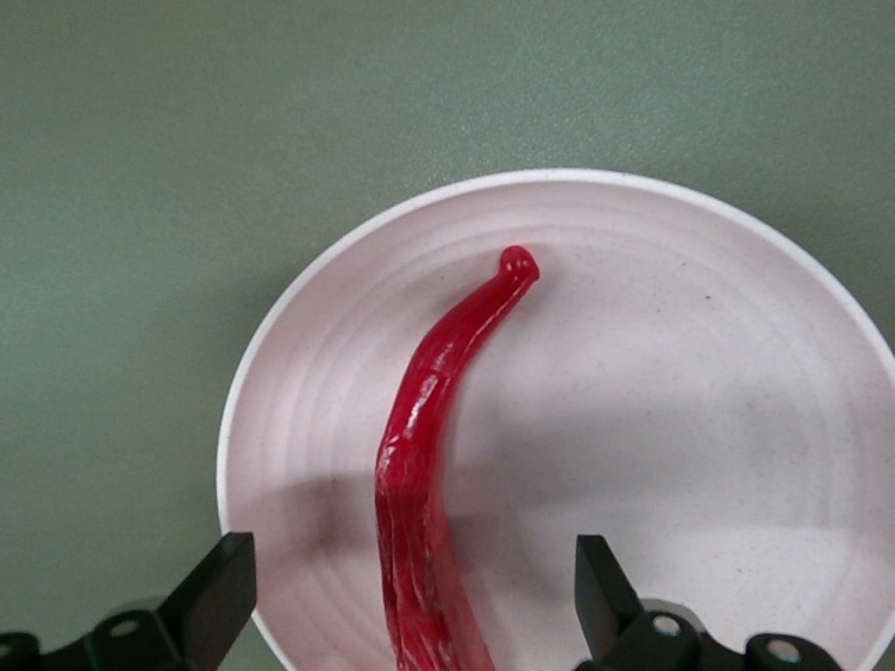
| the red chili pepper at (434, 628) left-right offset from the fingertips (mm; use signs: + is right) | 5 |
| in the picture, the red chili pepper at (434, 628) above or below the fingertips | below |
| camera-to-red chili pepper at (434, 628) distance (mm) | 157 |
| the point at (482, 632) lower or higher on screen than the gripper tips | lower |
